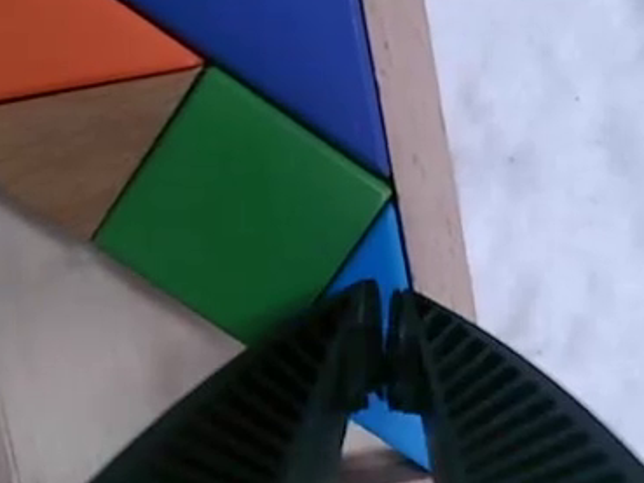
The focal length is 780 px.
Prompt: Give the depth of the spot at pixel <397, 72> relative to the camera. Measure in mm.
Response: 130

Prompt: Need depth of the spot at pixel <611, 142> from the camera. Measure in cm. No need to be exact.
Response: 14

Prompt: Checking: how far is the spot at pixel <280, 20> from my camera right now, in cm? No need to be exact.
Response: 13

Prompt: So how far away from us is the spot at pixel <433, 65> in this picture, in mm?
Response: 130

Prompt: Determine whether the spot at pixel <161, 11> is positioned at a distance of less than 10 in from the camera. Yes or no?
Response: Yes.

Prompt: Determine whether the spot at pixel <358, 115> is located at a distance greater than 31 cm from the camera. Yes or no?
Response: No.

